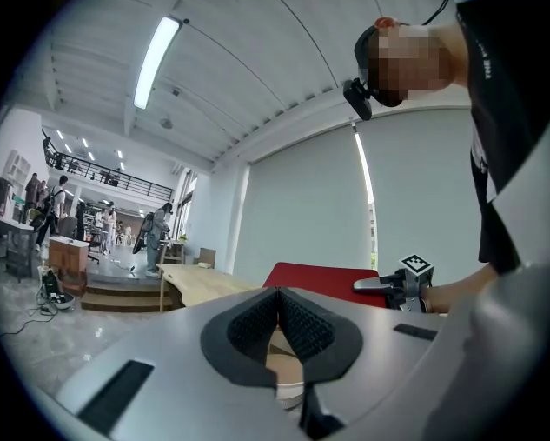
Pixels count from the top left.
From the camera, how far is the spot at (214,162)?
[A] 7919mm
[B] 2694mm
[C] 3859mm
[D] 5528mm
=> [B]
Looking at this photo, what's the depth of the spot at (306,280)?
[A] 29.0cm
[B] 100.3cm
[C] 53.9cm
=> [A]
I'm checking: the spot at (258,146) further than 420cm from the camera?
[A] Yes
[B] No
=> [B]
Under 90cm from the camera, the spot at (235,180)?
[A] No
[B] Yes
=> [A]
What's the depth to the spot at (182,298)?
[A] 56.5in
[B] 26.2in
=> [B]
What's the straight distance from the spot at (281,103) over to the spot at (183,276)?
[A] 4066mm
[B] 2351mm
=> [B]
